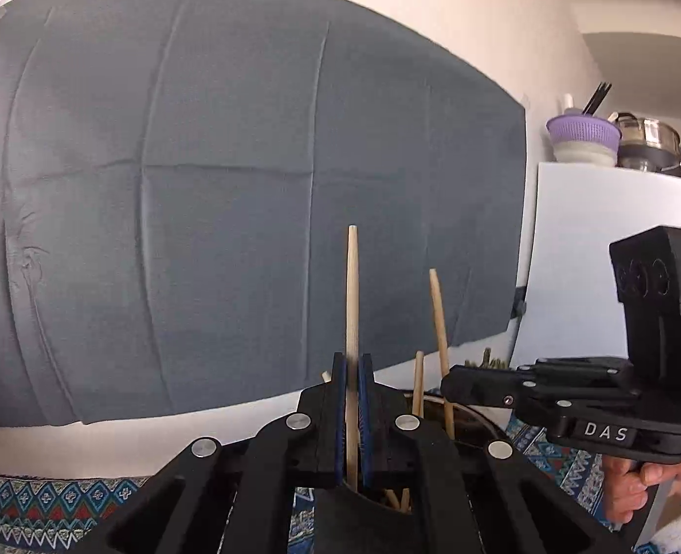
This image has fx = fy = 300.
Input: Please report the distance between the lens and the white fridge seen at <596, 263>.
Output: It's about 22.2 inches away.
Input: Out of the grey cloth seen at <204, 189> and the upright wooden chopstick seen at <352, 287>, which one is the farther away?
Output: The grey cloth is farther.
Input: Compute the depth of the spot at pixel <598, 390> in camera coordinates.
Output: I'd say 3.7 inches.
